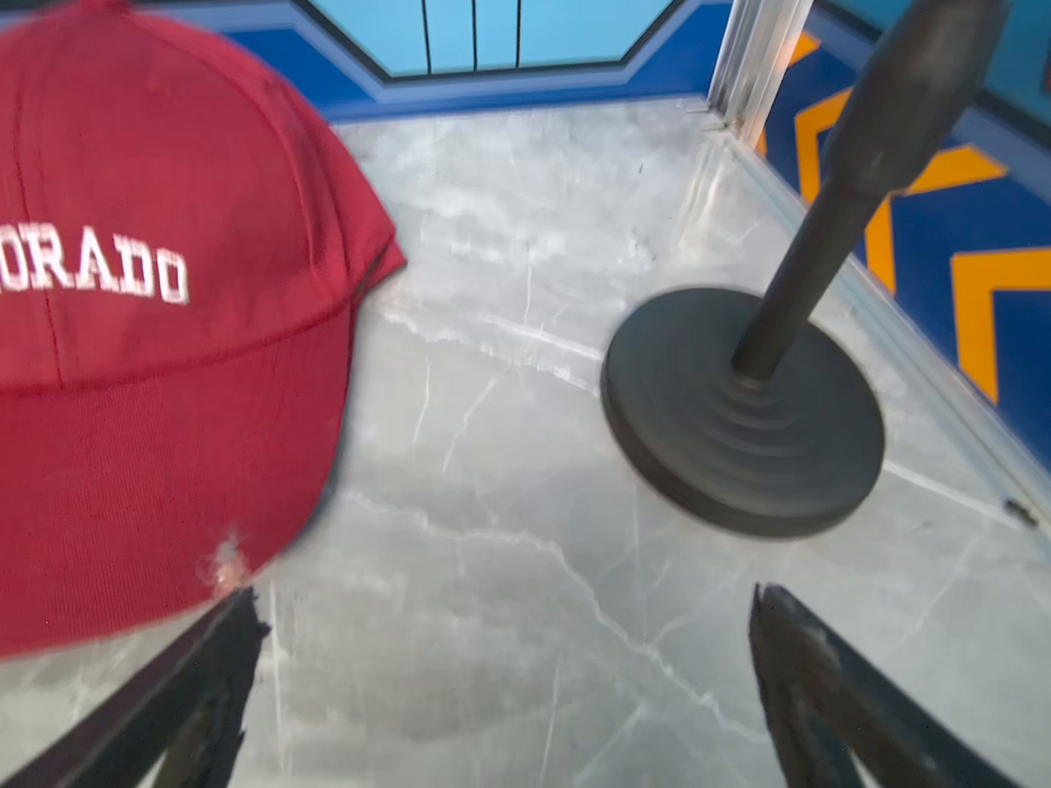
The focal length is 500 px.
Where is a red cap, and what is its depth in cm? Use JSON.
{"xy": [131, 231], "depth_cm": 17.0}
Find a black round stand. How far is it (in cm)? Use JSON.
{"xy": [767, 455], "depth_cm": 19.1}
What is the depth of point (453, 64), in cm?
40.7
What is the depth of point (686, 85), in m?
0.455
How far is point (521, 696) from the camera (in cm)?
15.6
